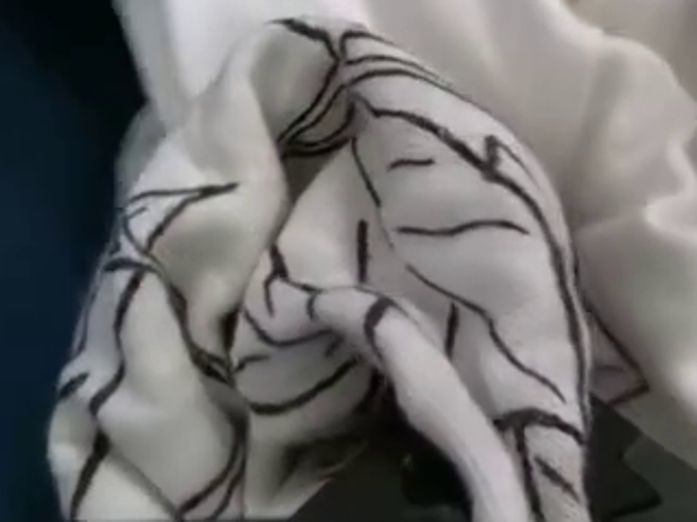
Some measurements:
In the real scene, the spot at pixel <339, 494> and the spot at pixel <416, 9> are separated by 9.1 cm, point to point.
In the real scene, the spot at pixel <501, 31> and the spot at pixel <453, 459> are separated by 8.2 cm, point to point.
In the real scene, the spot at pixel <494, 36> and the spot at pixel <492, 81> are separated by 0.8 cm, point to point.
The spot at pixel <501, 31> is at a depth of 12.2 cm.
The depth of the spot at pixel <453, 459> is 6.8 cm.
